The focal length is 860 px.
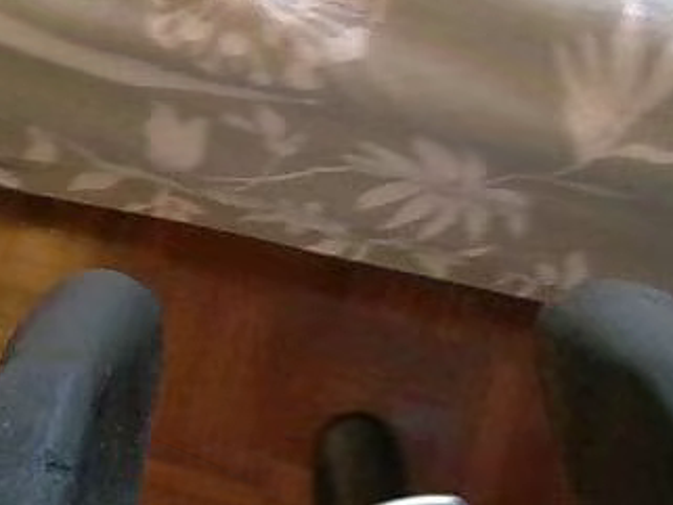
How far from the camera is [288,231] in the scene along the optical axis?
1.341 feet

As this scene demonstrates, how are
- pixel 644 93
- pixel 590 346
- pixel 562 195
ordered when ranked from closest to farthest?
pixel 590 346 → pixel 644 93 → pixel 562 195

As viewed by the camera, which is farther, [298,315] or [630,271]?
[298,315]

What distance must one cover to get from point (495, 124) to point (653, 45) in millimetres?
55

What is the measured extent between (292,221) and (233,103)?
0.314 feet

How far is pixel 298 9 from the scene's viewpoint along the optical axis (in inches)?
11.08

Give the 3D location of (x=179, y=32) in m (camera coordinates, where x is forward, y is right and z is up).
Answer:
(0.291, -0.056, 0.076)

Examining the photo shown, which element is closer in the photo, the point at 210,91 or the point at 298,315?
the point at 210,91

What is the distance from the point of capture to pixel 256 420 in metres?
0.684

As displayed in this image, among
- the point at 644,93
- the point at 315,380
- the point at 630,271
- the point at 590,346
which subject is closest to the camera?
the point at 590,346

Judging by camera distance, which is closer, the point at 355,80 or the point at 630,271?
the point at 355,80

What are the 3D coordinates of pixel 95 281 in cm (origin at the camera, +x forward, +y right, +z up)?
(9.4, -2.8, -0.3)

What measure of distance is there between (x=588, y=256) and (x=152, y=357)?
0.304 m

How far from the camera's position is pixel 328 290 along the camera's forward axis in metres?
0.692

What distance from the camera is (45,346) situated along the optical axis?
0.249ft

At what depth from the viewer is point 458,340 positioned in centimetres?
69.0

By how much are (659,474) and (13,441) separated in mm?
55

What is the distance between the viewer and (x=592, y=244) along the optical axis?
0.355 metres

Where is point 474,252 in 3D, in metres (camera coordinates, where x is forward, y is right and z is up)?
(0.390, 0.062, 0.000)

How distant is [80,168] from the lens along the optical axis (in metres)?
0.386

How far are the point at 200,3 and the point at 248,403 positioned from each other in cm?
45.1

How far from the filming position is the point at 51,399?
6.7cm
